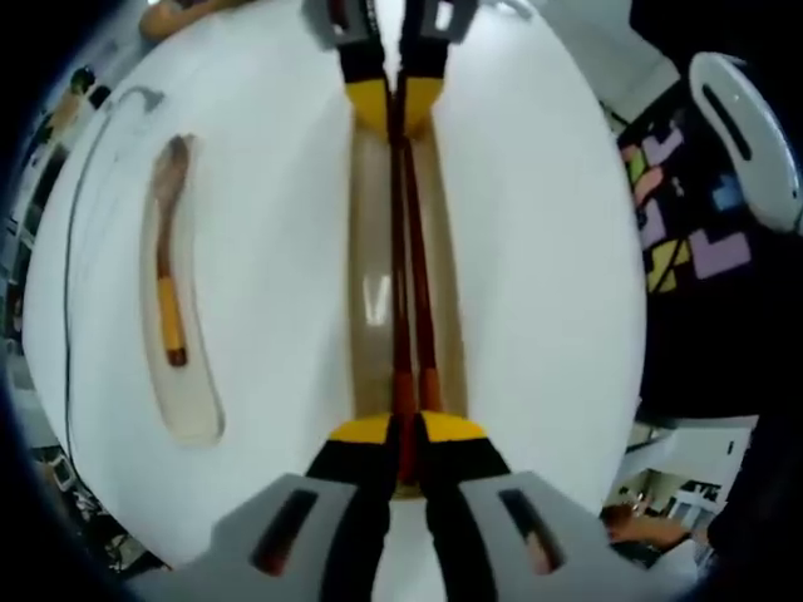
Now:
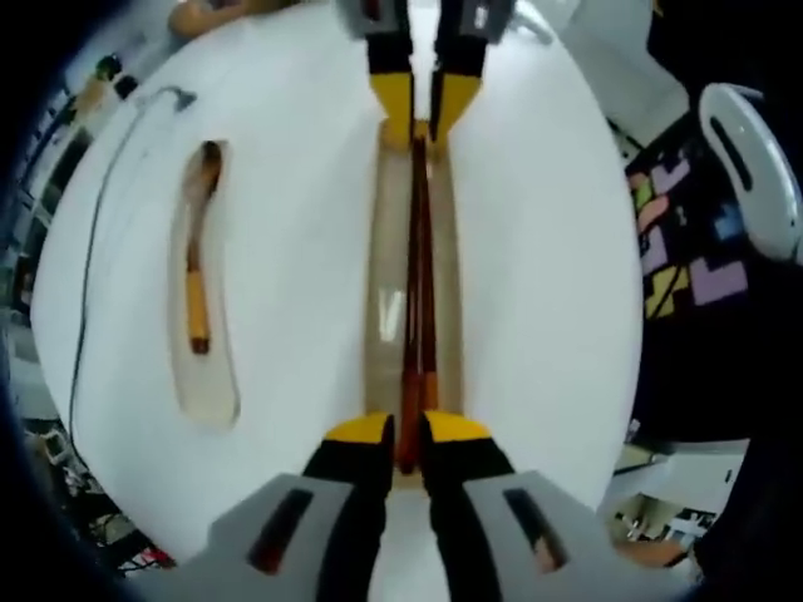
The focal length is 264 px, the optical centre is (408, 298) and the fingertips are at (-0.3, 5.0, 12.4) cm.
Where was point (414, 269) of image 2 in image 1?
[401, 256]
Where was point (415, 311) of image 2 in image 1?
[405, 304]
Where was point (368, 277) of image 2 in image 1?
[349, 266]
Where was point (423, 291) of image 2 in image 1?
[414, 278]
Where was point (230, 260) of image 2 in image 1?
[201, 261]
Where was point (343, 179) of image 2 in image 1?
[316, 163]
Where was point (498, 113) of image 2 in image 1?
[479, 90]
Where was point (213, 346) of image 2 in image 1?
[191, 358]
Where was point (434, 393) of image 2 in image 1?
[435, 388]
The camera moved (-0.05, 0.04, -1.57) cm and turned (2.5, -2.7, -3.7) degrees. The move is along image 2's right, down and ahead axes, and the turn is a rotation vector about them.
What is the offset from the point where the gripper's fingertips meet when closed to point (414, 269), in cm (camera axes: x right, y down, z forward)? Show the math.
In image 1: (401, 256)
Lens distortion: small
Corrected for the turn = (401, 256) rotated by (-2.5, 2.7, 3.7) degrees = (416, 268)
Shift in x = 416 − 414 = 2 px, too small to triangulate
Depth by eye ≈ 15.4 cm
Right of the camera = (x − centre x) × depth ÷ focal length = (414 − 408) × 15.4 ÷ 264 = 0.4 cm
Down from the camera = (y − centre y) × depth ÷ focal length = (269 − 298) × 15.4 ÷ 264 = -1.7 cm
Offset = (right, down, depth) − fingertips = (0.4, -1.7, 15.4) − (-0.3, 5.0, 12.4) = (0.7, -6.7, 3.0) cm
Between the fingers? no
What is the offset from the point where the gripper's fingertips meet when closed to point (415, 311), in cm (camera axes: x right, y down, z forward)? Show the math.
In image 1: (405, 304)
Lens distortion: small
Corrected for the turn = (405, 304) rotated by (-2.5, 2.7, 3.7) degrees = (417, 316)
Shift in y = 316 − 311 = 5 px, too small to triangulate
Depth by eye ≈ 14.8 cm
Right of the camera = (x − centre x) × depth ÷ focal length = (415 − 408) × 14.8 ÷ 264 = 0.4 cm
Down from the camera = (y − centre y) × depth ÷ focal length = (311 − 298) × 14.8 ÷ 264 = 0.7 cm
Offset = (right, down, depth) − fingertips = (0.4, 0.7, 14.8) − (-0.3, 5.0, 12.4) = (0.7, -4.3, 2.4) cm
Between the fingers? no
